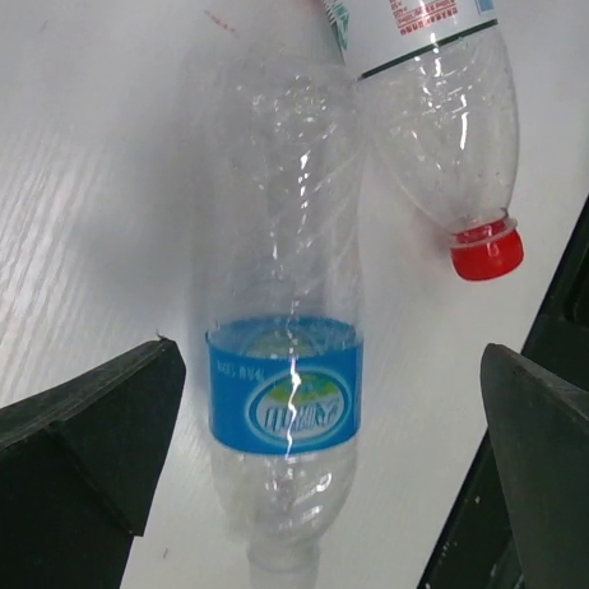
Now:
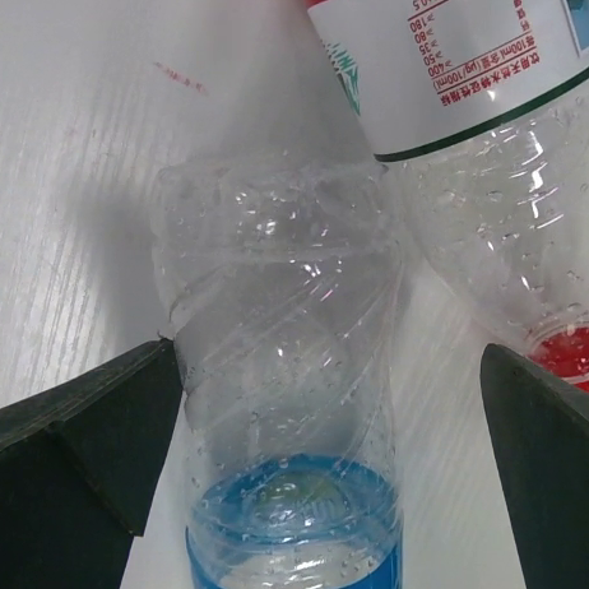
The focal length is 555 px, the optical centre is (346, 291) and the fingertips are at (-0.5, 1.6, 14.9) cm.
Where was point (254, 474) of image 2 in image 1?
[256, 323]
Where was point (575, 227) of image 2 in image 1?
[477, 119]
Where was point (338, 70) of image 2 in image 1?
[333, 20]
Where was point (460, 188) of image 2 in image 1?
[408, 92]
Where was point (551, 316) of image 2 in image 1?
[464, 204]
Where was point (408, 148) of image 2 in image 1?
[376, 66]
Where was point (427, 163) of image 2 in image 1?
[387, 77]
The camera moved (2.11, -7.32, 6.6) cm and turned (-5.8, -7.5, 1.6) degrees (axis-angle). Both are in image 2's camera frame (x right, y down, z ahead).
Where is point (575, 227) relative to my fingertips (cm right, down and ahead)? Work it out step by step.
Same point in image 1: (477, 119)
Lens distortion: small
With the camera's turn undone = (477, 119) rotated by (5.8, 7.5, -1.6) degrees = (557, 41)
Parallax in y = 41 - 227 = -186 px
Pixels from centre = 41 - 291 = -250 px
Depth = (focal length * move down - pixels from centre * move ahead) / parallax = (555 * (-7.32) - (-250) * 6.6) / (-186) = (-4062.6 - (-1650)) / (-186) = -2412.6 / (-186) = 13.0 cm
Right of the camera = (x - centre x) * depth / focal length = (575 - 346) * 13.0 / 555 = 5.4 cm
Down from the camera = (y - centre y) * depth / focal length = (227 - 291) * 13.0 / 555 = -1.5 cm
From the fingertips = (right, down, depth) - fingertips = (5.4, -1.5, 13.0) - (-0.5, 1.6, 14.9) = (5.9, -3.1, -1.9) cm
Between the fingers? no
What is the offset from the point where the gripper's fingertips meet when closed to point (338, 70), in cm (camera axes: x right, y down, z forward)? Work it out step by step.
Same point in image 1: (333, 20)
Lens distortion: small
With the camera's turn undone = (333, 20) rotated by (5.8, 7.5, -1.6) degrees = (398, -56)
Parallax in y = -56 - 70 = -126 px
Pixels from centre = -56 - 291 = -347 px
Depth = (focal length * move down - pixels from centre * move ahead) / parallax = (555 * (-7.32) - (-347) * 6.6) / (-126) = (-4062.6 - (-2290.2)) / (-126) = -1772.4 / (-126) = 14.1 cm
Right of the camera = (x - centre x) * depth / focal length = (338 - 346) * 14.1 / 555 = -0.2 cm
Down from the camera = (y - centre y) * depth / focal length = (70 - 291) * 14.1 / 555 = -5.6 cm
From the fingertips = (right, down, depth) - fingertips = (-0.2, -5.6, 14.1) - (-0.5, 1.6, 14.9) = (0.3, -7.2, -0.8) cm
Between the fingers? no
